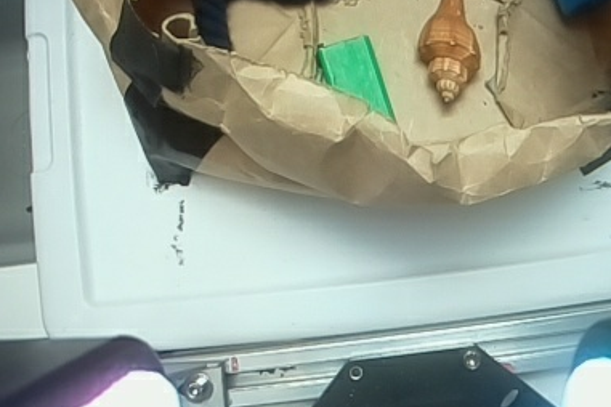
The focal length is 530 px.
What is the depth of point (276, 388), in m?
0.271
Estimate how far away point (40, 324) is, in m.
0.289
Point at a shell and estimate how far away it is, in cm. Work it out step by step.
Position in the image: (448, 40)
Edges: (419, 40), (472, 27)
Apparent size = sqrt((472 - 419)^2 + (40 - 27)^2) = 55 px
Actual size: about 2.6 cm
Distance = focal length * actual size / apparent size = 530 * 2.6 / 55 = 25.1 cm
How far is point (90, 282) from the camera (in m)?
0.272
